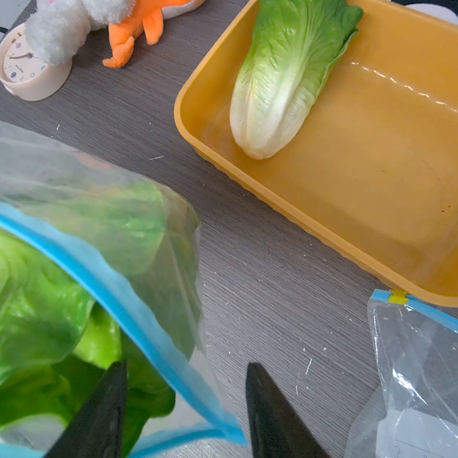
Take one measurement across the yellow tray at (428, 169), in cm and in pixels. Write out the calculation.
True size ≈ 24.0 cm
Opposite edges: (313, 235), (452, 24)
Size in pixels = √((452 - 313)² + (235 - 24)²) = 253 px
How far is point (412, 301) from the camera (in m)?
0.24
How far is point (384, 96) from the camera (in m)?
0.33
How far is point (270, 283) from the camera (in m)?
0.31
